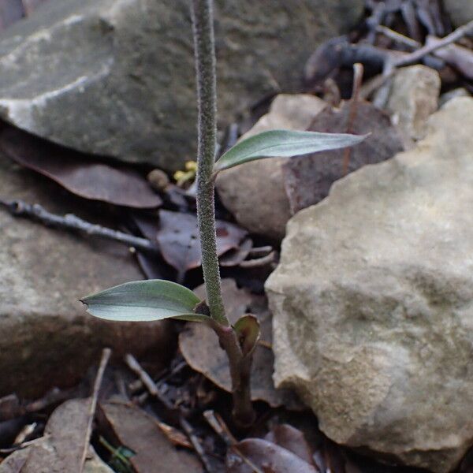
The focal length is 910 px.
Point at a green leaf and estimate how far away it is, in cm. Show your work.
Position in the image: (283, 146)
Edges: (215, 163), (366, 135)
Span in pixels = sqrt((366 - 215)^2 + (163 - 135)^2) = 154 px
Real span: about 2.4 cm
Depth = focal length * real span / span in pixels = 910 * 2.4 / 154 = 14.2 cm
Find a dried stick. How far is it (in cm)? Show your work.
Position in the image: (352, 111)
Edges: (344, 175), (359, 62)
Span in pixels = sqrt((359 - 344)^2 + (175 - 62)^2) = 114 px
Real span: about 2.3 cm
Depth = focal length * real span / span in pixels = 910 * 2.3 / 114 = 18.4 cm
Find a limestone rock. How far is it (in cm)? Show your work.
Position in the image: (266, 174)
Edges: (246, 228), (296, 94)
Span in pixels = sqrt((296 - 246)^2 + (228 - 94)^2) = 143 px
Real span: about 3.1 cm
Depth = focal length * real span / span in pixels = 910 * 3.1 / 143 = 19.7 cm
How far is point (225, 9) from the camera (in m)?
0.217
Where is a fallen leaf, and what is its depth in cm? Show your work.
Position in the image: (217, 359)
Edges: (195, 290), (291, 408)
Span in pixels = sqrt((291 - 195)^2 + (408 - 290)^2) = 152 px
Real span: about 3.0 cm
Depth = focal length * real span / span in pixels = 910 * 3.0 / 152 = 18.0 cm
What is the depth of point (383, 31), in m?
0.240
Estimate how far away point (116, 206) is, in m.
0.198
